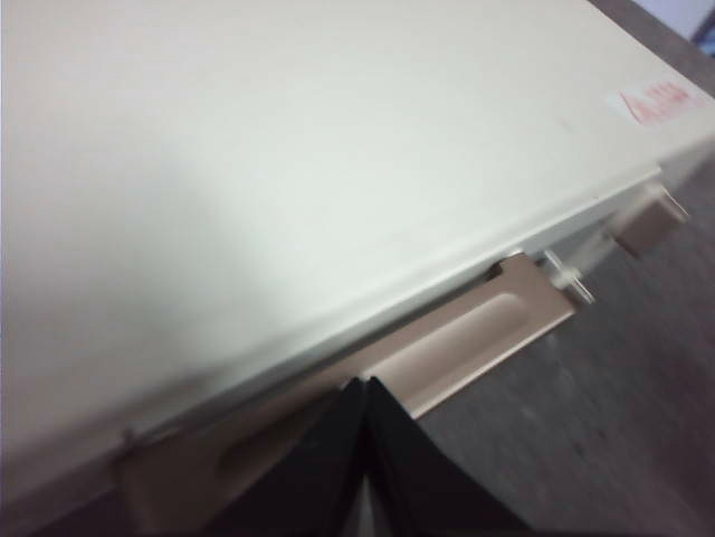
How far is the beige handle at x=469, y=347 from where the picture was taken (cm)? 14.2 centimetres
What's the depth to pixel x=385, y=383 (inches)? 5.1 inches
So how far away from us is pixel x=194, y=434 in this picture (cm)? 11.2 centimetres
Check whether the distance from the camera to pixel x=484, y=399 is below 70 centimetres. yes
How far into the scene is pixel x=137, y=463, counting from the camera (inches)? 4.2 inches
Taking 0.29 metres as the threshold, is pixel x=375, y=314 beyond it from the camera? no
